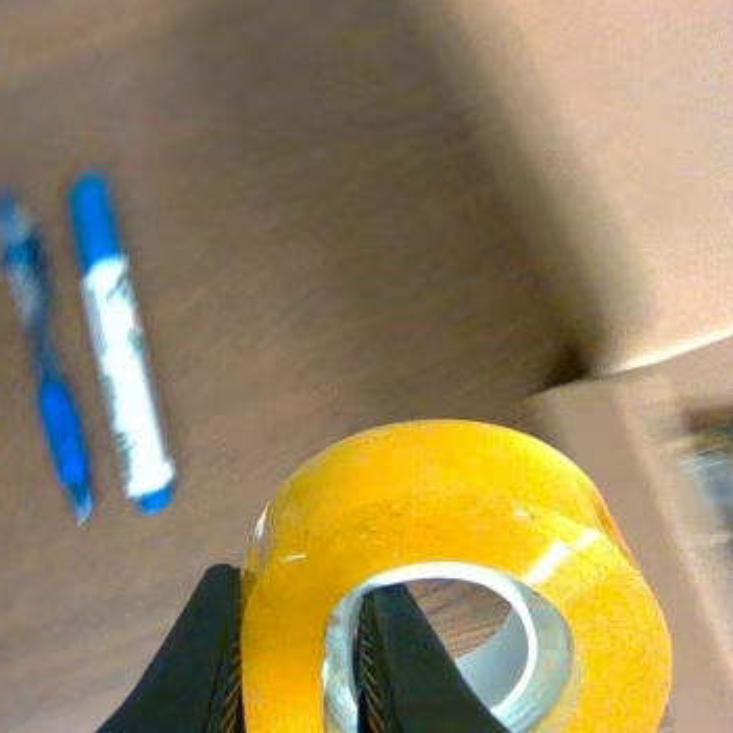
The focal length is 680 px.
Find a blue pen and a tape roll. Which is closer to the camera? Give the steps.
Blue pen: at (13, 224), depth ≈ 29.3 cm
Tape roll: at (441, 500), depth ≈ 7.4 cm
Compare the depths: 7.4 < 29.3
Closer to the camera: tape roll
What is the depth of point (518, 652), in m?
0.096
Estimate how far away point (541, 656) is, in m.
0.091
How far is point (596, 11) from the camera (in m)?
0.193
